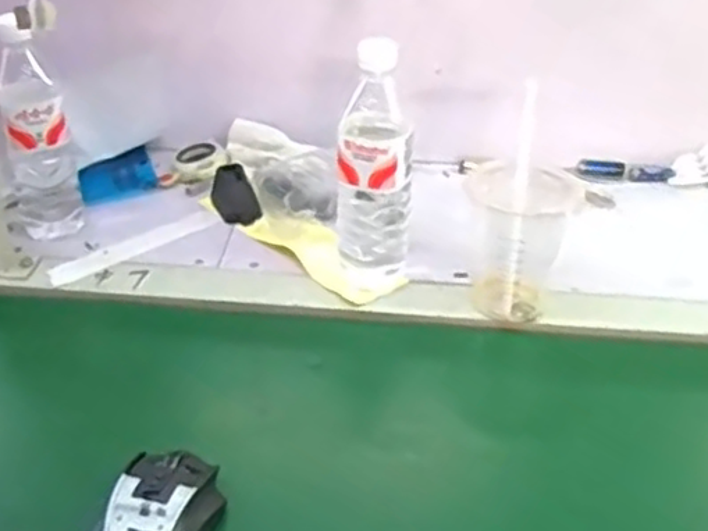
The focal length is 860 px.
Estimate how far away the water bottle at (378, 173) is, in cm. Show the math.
Edges: (374, 37), (374, 278)
Physical size ≈ 21.2 cm
Size in the image = 278 - 37 = 241 px
Distance = focal length · physical size / size in the image = 860 · 21.2 / 241 = 75.7 cm
